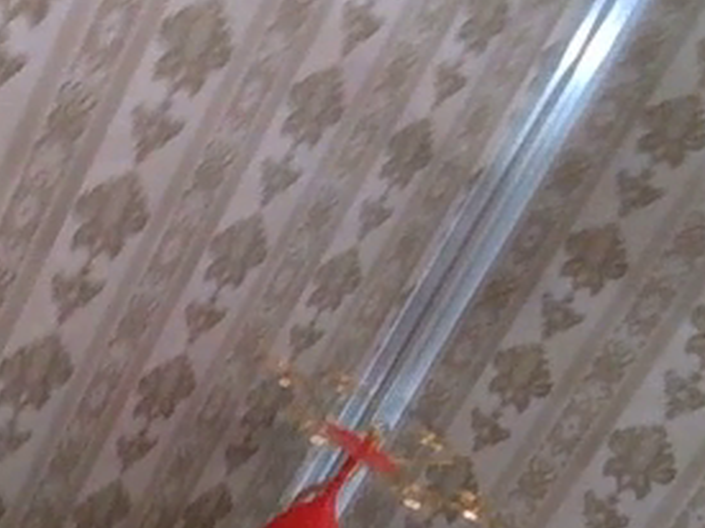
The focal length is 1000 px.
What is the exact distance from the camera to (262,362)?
0.931m

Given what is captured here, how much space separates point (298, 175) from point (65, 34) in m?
0.263

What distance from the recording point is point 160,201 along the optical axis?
74.4 cm

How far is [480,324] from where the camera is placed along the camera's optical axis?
3.398ft

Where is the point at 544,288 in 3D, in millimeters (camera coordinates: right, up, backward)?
(187, -26, -1003)

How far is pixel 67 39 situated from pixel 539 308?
55.5 centimetres

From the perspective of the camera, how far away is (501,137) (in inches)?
39.82

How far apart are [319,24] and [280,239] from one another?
0.187 m

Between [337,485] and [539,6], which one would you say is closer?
[337,485]

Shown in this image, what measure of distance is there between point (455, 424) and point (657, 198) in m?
0.294

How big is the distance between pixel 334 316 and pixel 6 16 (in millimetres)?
470

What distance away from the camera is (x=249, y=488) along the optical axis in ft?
3.338

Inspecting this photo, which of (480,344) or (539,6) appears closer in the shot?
(539,6)

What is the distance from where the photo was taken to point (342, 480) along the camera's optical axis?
86.6cm

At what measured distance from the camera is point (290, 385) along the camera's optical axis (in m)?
0.977

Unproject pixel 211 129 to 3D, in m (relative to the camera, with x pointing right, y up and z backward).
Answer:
(-0.106, 0.099, -0.747)

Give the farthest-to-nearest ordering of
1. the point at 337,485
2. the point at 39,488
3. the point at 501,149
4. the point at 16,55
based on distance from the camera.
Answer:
the point at 501,149 > the point at 337,485 > the point at 39,488 > the point at 16,55

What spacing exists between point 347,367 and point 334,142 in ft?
0.909

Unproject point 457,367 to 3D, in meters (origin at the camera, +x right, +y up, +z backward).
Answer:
(0.107, -0.108, -1.040)

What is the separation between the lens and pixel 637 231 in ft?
3.160

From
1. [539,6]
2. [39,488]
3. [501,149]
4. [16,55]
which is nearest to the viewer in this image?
[16,55]

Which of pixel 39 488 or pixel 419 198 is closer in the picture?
pixel 39 488

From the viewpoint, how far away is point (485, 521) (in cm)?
99.1
